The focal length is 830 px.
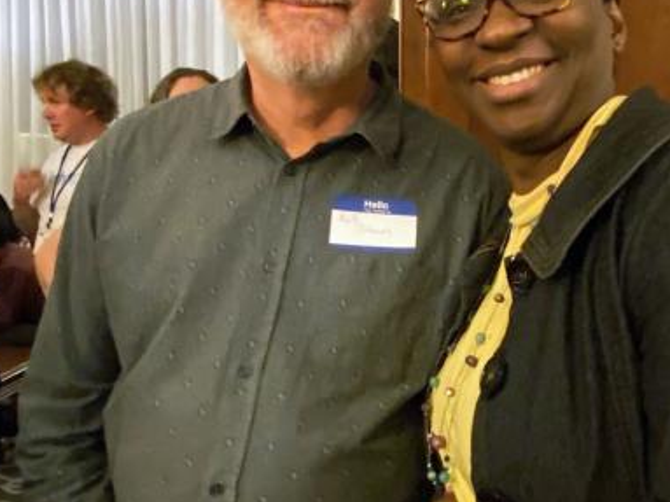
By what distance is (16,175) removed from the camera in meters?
5.90

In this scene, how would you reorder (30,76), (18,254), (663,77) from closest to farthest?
(663,77) < (18,254) < (30,76)

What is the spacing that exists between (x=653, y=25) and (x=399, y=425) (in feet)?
3.44

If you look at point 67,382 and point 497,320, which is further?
point 67,382

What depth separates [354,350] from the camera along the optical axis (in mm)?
1060

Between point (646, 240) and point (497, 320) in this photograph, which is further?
point (497, 320)

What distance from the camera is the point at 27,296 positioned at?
4.61 m

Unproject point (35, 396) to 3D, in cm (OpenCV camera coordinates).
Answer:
(-42, 21, 124)

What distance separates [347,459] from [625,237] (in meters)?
0.51

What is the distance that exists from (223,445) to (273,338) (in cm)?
15

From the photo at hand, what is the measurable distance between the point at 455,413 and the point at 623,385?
0.75 feet

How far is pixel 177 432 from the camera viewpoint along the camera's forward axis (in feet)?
3.64

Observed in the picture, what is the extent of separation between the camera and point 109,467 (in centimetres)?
124

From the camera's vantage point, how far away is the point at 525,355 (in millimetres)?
743

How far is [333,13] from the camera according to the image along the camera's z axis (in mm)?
1096

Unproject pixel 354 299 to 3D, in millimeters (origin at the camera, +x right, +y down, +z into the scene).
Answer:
(27, 63, 1075)

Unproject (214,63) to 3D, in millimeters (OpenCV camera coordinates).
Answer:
(-820, -1293, 5792)

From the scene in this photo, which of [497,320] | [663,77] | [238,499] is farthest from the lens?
[663,77]

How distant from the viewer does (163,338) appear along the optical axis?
1.13m

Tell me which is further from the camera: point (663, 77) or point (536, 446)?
point (663, 77)

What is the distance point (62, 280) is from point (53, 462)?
26cm

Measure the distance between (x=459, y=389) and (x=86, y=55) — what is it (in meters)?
5.60

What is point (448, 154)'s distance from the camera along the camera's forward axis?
3.74ft
